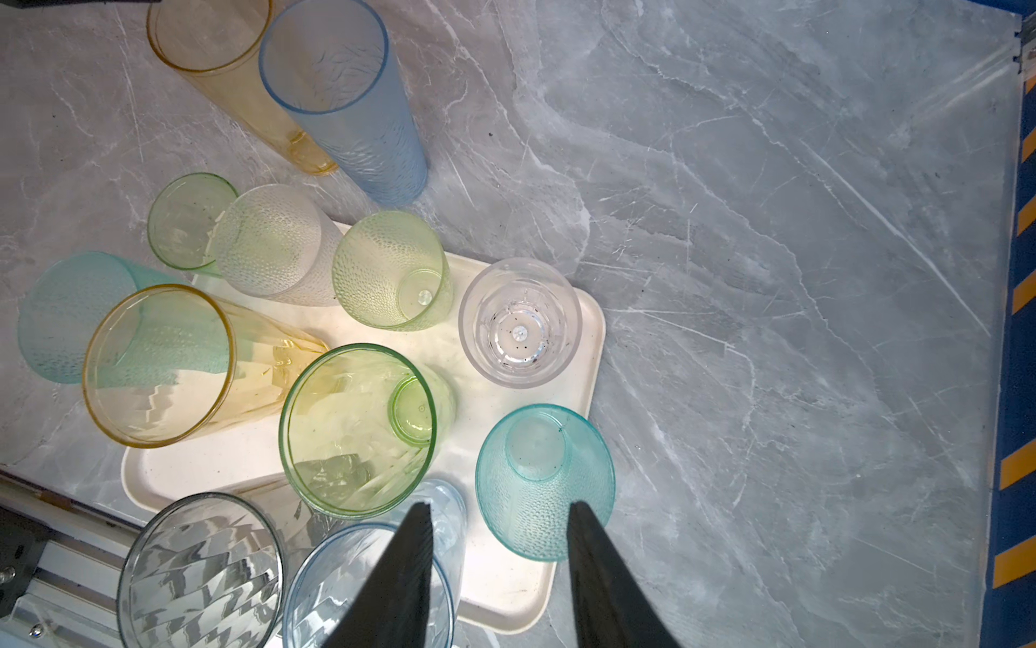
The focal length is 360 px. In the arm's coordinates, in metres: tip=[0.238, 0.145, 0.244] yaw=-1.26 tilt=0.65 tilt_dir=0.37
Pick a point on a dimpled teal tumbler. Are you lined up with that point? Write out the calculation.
Dimpled teal tumbler: at (570, 476)
Going straight down, the gripper lands at: (511, 446)
Offset right in the picture ≈ 0.033 m
Offset up in the picture ≈ -0.016 m
Picture right, in the arm's axes = (cos(yaw), sin(yaw)) = (cos(-1.26), sin(-1.26)) = (0.306, -0.952)
Picture up, in the arm's axes = (-sin(yaw), cos(yaw)) = (0.952, 0.306)
Move = offset right × picture right + offset up × picture up = 0.033 × (0.306, -0.952) + (-0.016) × (0.952, 0.306) = (-0.005, -0.036) m
New position = tip + move = (0.238, 0.145) + (-0.005, -0.036) = (0.233, 0.109) m
Distance to move = √((-0.005)² + (-0.036)²) = 0.036 m
Lined up (within 0.02 m)? 0.036 ≥ 0.02, so no
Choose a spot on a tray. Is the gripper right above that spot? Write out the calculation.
Tray: at (505, 586)
Going straight down, the gripper lands at: (511, 446)
Offset right in the picture ≈ -0.009 m
Offset up in the picture ≈ -0.121 m
Picture right, in the arm's axes = (cos(yaw), sin(yaw)) = (cos(-1.26), sin(-1.26)) = (0.306, -0.952)
Picture up, in the arm's axes = (-sin(yaw), cos(yaw)) = (0.952, 0.306)
Move = offset right × picture right + offset up × picture up = -0.009 × (0.306, -0.952) + (-0.121) × (0.952, 0.306) = (-0.118, -0.028) m
New position = tip + move = (0.238, 0.145) + (-0.118, -0.028) = (0.120, 0.117) m
Distance to move = √((-0.118)² + (-0.028)²) = 0.121 m
Lined up (within 0.02 m)? 0.121 ≥ 0.02, so no
